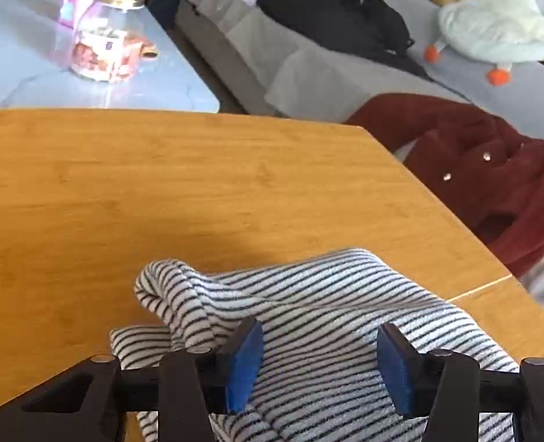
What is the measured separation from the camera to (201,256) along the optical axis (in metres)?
0.26

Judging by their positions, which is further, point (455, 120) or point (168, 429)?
point (455, 120)

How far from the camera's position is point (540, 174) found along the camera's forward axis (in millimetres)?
737

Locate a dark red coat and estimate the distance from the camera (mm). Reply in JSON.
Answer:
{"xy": [491, 176], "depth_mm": 746}

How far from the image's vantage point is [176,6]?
7.208ft

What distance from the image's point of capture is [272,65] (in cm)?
139.8

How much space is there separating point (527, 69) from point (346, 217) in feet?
4.39

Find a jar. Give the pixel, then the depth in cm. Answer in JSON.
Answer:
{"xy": [109, 36], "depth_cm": 61.6}

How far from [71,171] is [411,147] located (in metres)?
0.80

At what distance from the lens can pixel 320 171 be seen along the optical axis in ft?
1.33

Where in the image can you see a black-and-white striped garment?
(328, 304)

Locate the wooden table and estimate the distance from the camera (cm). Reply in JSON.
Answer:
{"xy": [25, 223], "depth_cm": 23.0}

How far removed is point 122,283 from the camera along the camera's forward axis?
0.23 m

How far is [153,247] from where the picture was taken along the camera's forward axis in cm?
25.6

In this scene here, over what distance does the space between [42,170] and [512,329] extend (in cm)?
38.4

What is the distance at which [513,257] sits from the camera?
2.222 feet

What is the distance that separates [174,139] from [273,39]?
117.4cm

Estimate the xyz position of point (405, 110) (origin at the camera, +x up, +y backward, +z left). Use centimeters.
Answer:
(25.9, -96.1, -30.6)

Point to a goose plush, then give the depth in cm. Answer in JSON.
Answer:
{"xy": [497, 18], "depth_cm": 133.5}

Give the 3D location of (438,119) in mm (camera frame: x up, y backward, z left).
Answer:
(235, -930, -377)

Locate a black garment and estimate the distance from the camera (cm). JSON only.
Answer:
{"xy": [340, 13], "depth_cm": 133.6}

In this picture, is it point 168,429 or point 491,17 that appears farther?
point 491,17

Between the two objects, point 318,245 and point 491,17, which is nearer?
point 318,245
